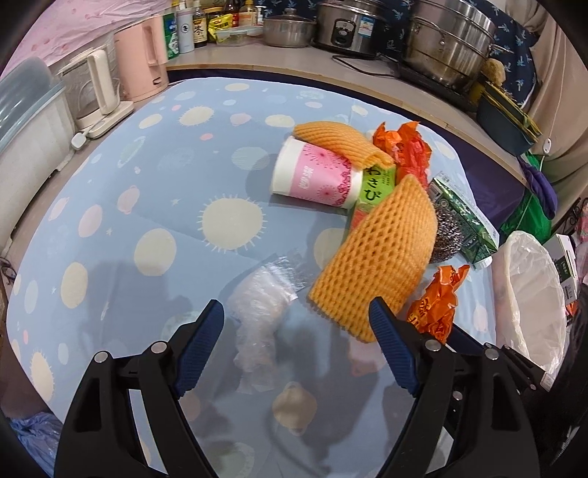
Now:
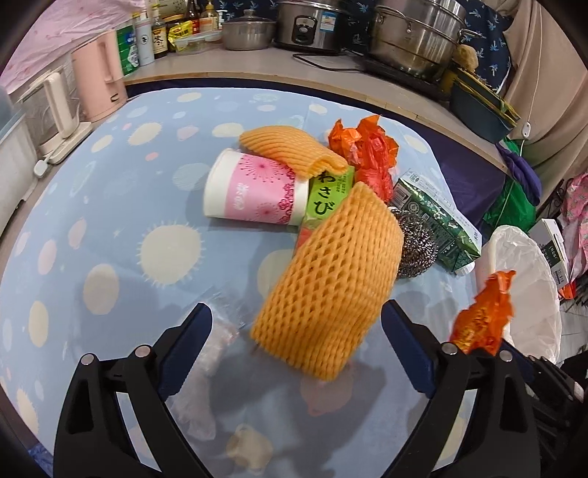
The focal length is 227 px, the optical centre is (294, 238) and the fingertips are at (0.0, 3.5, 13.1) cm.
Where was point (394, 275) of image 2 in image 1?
[429, 254]
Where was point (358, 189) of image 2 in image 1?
[408, 179]
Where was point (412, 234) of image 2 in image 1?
[444, 223]
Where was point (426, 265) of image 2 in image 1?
[453, 251]
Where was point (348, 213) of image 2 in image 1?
[399, 197]
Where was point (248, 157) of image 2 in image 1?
[309, 146]
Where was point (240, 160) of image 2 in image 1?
[303, 147]
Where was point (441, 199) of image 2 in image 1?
[466, 199]
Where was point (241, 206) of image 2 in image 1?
[306, 186]
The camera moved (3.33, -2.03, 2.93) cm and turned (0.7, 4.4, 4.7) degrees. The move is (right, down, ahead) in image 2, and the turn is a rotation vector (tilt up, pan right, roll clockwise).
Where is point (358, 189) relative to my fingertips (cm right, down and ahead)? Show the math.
Match in image 1: (408, 179)
Lens distortion: too large to triangulate
Depth by eye ≈ 13.9 cm
Right of the camera ≈ 4.1 cm
Down from the camera ≈ -3.2 cm
Offset = (right, down, depth) - fingertips = (4.1, -3.2, 13.9) - (0.0, 3.5, 13.1) = (4.1, -6.7, 0.8) cm
Between the fingers? no
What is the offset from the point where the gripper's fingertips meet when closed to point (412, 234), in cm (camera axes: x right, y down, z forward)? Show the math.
Match in image 1: (444, 223)
Lens distortion: too large to triangulate
Depth by eye ≈ 16.7 cm
Right of the camera ≈ 9.6 cm
Down from the camera ≈ -0.4 cm
Offset = (right, down, depth) - fingertips = (9.6, -0.4, 16.7) - (0.0, 3.5, 13.1) = (9.6, -3.9, 3.6) cm
Between the fingers? no
